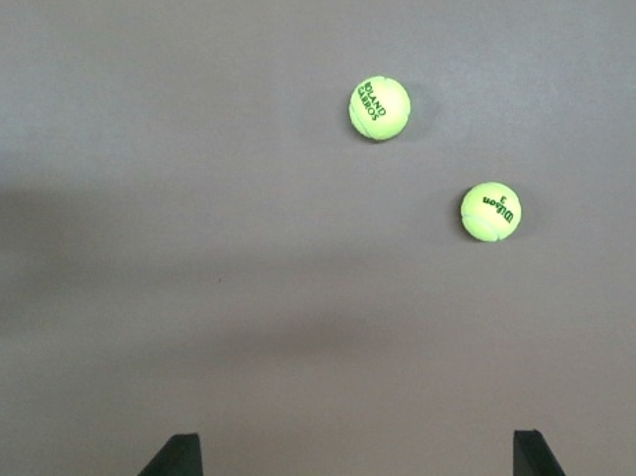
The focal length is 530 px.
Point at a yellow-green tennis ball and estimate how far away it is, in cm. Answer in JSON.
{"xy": [379, 101], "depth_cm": 56.6}
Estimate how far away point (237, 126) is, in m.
0.625
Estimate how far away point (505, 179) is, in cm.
63.6
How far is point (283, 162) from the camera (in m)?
0.632
